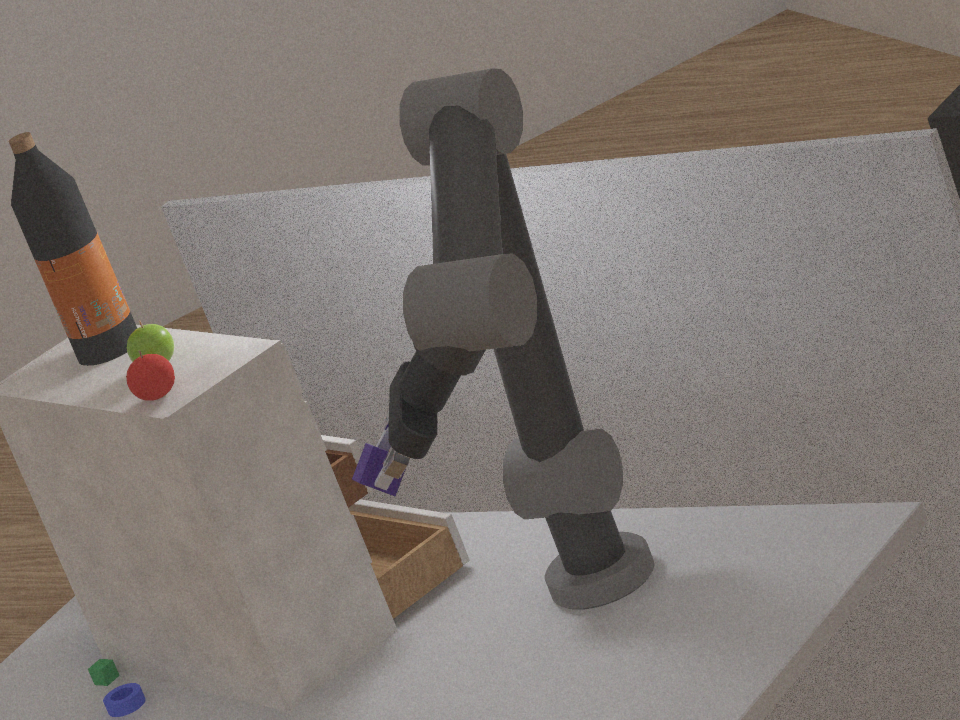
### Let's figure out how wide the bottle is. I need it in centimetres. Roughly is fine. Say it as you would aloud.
Nine centimetres.

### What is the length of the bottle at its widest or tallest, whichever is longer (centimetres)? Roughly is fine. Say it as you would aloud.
Thirty-two centimetres.

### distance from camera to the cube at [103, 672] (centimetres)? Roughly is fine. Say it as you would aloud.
Four hundred ninety-seven centimetres.

